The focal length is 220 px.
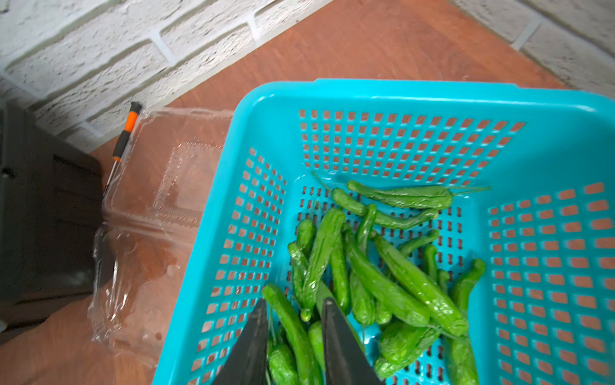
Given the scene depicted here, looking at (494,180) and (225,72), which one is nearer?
(494,180)

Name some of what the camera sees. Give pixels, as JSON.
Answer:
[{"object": "orange-handled screwdriver", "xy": [125, 133]}]

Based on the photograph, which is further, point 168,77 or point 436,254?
point 168,77

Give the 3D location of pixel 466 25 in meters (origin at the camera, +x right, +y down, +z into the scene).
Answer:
(0.229, -0.213, 0.298)

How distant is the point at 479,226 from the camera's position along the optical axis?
20.4 cm

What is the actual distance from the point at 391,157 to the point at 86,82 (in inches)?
16.52

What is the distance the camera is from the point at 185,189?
0.938 ft

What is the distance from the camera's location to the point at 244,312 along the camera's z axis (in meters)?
0.186

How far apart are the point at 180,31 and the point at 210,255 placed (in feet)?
1.080

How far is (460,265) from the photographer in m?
0.203

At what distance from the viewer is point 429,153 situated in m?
0.183

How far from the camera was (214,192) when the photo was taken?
0.515ft

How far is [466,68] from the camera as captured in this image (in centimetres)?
27.8

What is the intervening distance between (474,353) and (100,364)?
369mm

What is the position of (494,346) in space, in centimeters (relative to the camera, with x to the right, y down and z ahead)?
(15.5, 11.5, 17.2)

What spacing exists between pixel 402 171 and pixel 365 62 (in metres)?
0.182

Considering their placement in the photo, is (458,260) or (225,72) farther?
(225,72)

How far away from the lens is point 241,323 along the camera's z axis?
18.5 centimetres
